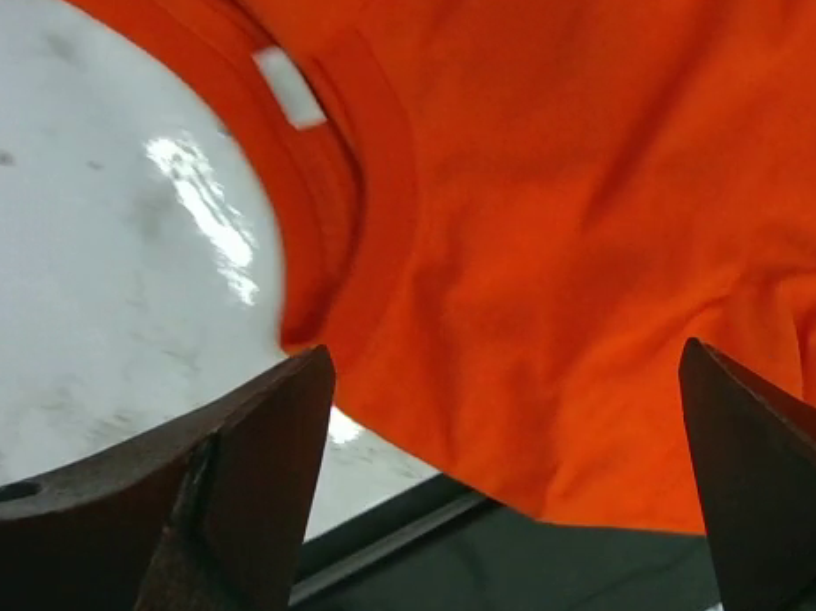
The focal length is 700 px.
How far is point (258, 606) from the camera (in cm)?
10.6
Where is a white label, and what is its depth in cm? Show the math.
Location: (281, 75)
Edge pixels: (267, 48), (311, 125)
Span in pixels = sqrt((311 - 267)^2 + (125 - 48)^2) = 89 px
True span: about 2.9 cm
Distance from the camera = focal length * true span / span in pixels = 700 * 2.9 / 89 = 22.8 cm
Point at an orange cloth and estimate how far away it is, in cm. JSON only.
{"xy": [650, 96], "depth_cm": 27.6}
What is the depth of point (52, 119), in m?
0.227
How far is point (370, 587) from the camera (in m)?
0.301
